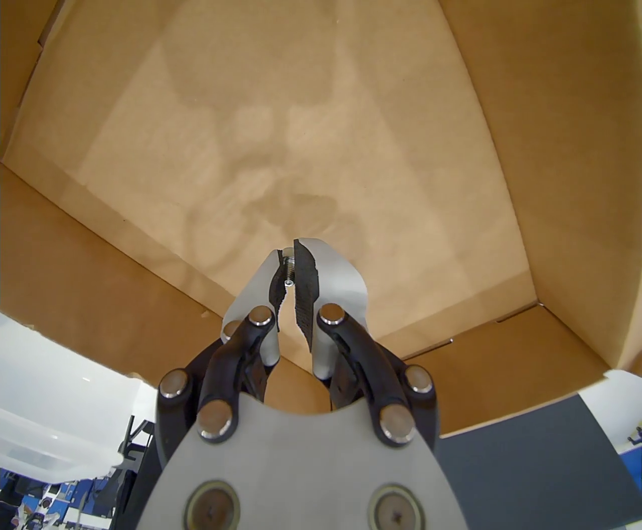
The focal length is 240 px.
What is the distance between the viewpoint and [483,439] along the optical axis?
1.291ft

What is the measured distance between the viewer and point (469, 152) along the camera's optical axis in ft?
0.38

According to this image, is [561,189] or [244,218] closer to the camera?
[561,189]

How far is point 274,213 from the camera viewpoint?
13.6 cm

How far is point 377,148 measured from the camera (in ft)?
0.38

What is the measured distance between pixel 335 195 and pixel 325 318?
7.0cm

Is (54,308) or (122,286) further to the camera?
(122,286)

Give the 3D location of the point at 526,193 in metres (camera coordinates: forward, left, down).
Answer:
(0.114, -0.110, -0.030)

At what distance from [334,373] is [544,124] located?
12.0cm

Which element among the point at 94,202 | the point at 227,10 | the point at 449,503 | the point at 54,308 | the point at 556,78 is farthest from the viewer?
the point at 94,202

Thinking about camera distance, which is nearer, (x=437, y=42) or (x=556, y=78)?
(x=556, y=78)

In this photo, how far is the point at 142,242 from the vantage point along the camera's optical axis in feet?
0.48

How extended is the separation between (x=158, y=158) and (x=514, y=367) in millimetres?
265

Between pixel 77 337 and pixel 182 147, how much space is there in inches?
4.10

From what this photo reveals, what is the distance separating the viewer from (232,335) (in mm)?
82

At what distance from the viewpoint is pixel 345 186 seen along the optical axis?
12.7 centimetres

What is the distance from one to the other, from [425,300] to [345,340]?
0.12m

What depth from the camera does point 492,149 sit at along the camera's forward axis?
113 millimetres

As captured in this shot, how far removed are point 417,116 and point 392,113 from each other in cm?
1.2

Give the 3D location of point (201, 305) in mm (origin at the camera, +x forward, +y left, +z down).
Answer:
(178, 80, 38)

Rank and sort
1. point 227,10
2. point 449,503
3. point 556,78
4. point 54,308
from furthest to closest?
point 54,308 → point 227,10 → point 556,78 → point 449,503

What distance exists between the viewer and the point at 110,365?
11.6 centimetres

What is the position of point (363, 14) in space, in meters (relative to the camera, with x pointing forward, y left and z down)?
(0.086, -0.021, -0.091)
